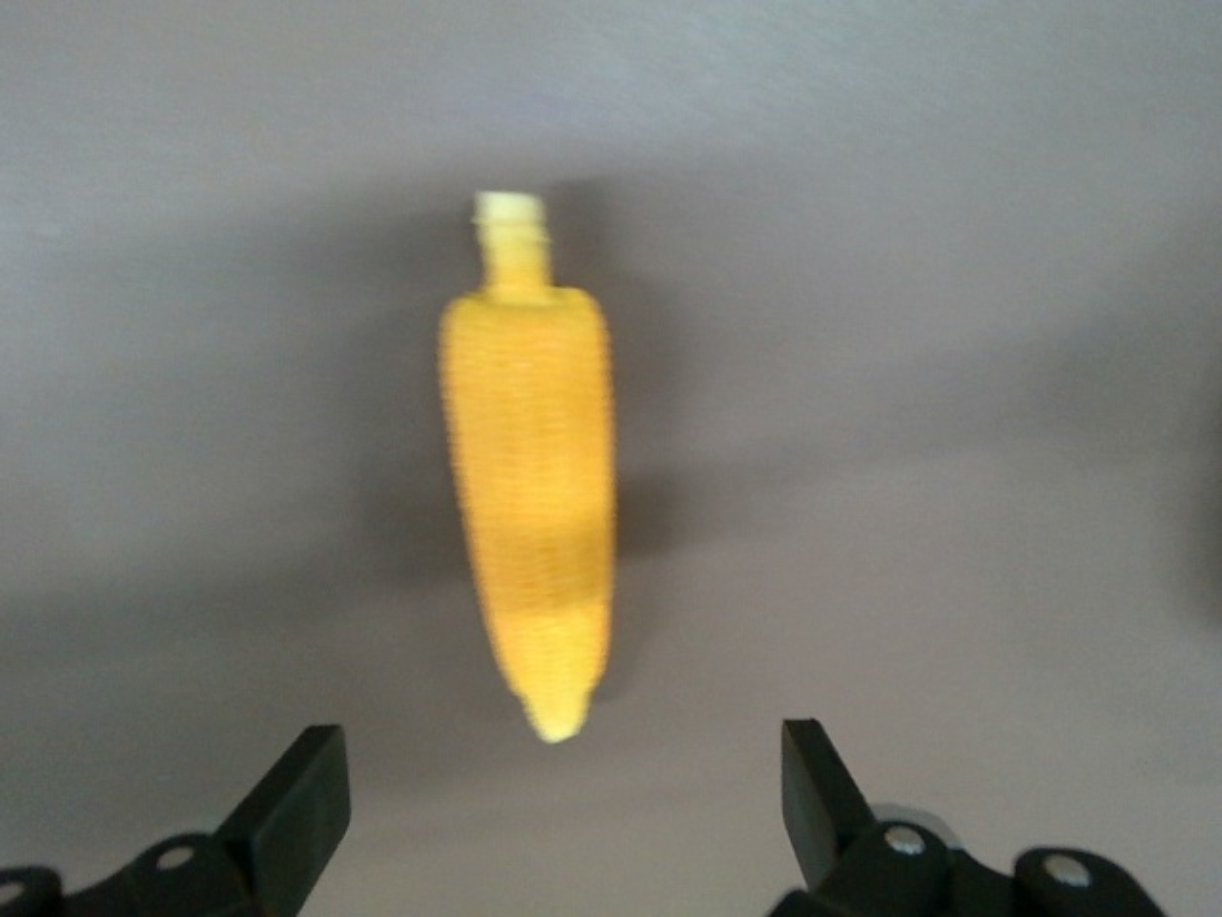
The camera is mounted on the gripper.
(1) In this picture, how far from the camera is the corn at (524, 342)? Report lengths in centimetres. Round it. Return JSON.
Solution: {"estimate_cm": 23}
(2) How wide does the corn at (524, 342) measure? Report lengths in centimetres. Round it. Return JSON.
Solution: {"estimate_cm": 5}
